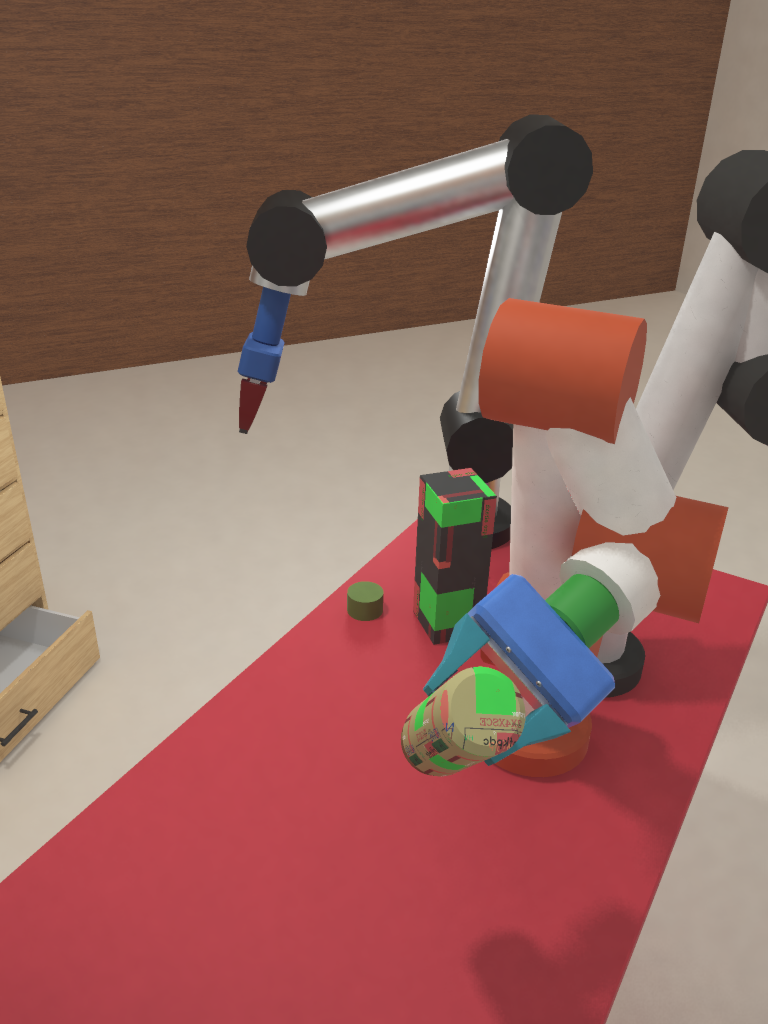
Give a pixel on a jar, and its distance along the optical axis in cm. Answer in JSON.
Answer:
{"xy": [464, 722], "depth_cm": 59.2}

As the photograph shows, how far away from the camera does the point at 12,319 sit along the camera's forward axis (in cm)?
349.7

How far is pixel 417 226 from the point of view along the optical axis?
3.823 feet

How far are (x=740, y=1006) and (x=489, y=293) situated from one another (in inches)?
47.46

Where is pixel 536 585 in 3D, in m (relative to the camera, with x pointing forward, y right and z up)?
(0.841, 0.146, -0.070)

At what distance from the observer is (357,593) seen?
1.198 m

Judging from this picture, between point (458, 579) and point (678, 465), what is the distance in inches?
12.16

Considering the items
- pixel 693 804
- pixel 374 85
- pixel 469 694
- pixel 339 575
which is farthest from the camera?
pixel 374 85

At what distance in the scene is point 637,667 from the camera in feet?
3.525

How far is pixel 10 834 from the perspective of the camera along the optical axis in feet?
5.535

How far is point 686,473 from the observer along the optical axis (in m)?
3.063

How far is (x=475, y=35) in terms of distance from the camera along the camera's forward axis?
12.525ft

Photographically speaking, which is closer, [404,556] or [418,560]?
[418,560]

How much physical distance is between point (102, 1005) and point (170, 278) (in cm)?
334.8

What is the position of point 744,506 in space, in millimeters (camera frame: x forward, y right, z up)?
(2869, 1174, 18)

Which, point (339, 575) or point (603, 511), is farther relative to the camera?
point (339, 575)

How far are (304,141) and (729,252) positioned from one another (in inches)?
126.10

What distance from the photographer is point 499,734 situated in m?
0.594
